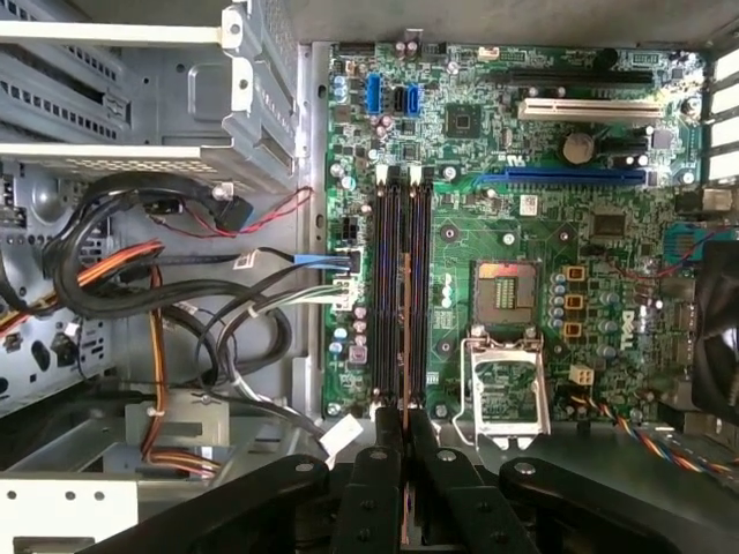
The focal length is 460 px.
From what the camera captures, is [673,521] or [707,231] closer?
[673,521]

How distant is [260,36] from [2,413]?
0.21 metres

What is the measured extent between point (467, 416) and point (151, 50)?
31.8 centimetres

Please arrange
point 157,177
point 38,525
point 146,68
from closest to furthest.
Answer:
point 38,525, point 157,177, point 146,68

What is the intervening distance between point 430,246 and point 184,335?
0.576ft

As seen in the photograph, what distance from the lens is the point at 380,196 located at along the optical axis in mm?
288

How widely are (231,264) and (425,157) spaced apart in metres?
0.15

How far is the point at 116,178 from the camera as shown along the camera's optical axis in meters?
0.21

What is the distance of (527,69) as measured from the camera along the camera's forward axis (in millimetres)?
282

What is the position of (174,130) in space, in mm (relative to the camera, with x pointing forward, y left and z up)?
(305, 131, 101)

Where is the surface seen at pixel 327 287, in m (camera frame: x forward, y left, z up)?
(0.263, 0.025, -0.003)

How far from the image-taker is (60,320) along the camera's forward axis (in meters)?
0.26

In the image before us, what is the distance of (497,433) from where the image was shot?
28.3 centimetres

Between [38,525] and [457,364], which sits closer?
[38,525]

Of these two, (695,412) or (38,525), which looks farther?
(695,412)

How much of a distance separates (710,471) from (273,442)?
25.0 centimetres

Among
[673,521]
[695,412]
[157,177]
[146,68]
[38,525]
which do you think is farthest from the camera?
[146,68]

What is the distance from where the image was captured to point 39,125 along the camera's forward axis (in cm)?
21.8

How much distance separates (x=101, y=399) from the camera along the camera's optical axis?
0.26 meters

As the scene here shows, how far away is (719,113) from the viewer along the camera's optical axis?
285 mm

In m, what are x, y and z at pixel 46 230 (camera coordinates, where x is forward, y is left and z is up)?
(0.245, 0.176, 0.028)

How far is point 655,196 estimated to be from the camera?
297 millimetres

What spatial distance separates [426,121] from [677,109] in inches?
6.44
